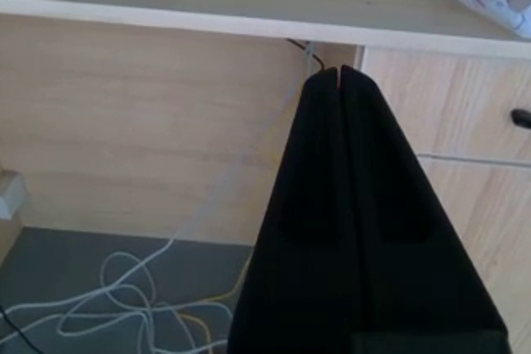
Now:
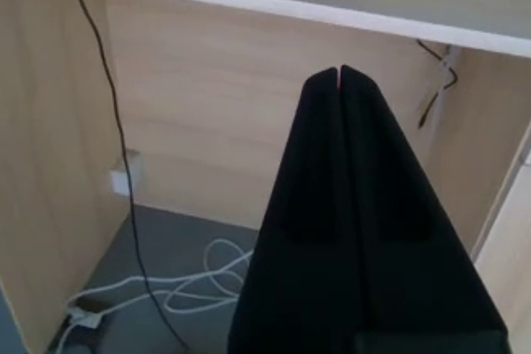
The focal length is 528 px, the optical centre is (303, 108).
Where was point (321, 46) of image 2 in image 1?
[188, 45]
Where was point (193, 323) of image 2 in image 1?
[86, 345]
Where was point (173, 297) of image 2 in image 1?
[66, 320]
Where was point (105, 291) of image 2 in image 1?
out of view
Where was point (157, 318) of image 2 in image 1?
[49, 344]
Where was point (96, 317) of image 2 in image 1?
out of view
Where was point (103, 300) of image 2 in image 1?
out of view
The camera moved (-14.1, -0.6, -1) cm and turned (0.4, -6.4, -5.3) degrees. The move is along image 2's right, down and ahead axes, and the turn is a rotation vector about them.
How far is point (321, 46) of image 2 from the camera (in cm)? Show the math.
In image 1: (188, 45)
Lens distortion: small
Without the rotation = (188, 45) rotated by (-0.4, 6.4, 5.3) degrees = (255, 42)
Parallax in x = 255 − 321 = -66 px
Pixels from centre = 255 − 303 = -48 px
Depth = (focal length × move right − pixels from centre × move ahead) ÷ parallax = (528 × (-14.1) − (-48) × (-1)) ÷ (-66) = (-7444.8 − 48) ÷ (-66) = -7492.8 ÷ (-66) = 113.5 cm
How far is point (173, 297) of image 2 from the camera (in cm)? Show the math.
In image 1: (66, 320)
Lens distortion: small
Without the rotation = (66, 320) rotated by (-0.4, 6.4, 5.3) degrees = (116, 296)
Parallax in x = 116 − 173 = -57 px
Pixels from centre = 116 − 303 = -187 px
Depth = (focal length × move right − pixels from centre × move ahead) ÷ parallax = (528 × (-14.1) − (-187) × (-1)) ÷ (-57) = (-7444.8 − 187) ÷ (-57) = -7631.8 ÷ (-57) = 133.9 cm
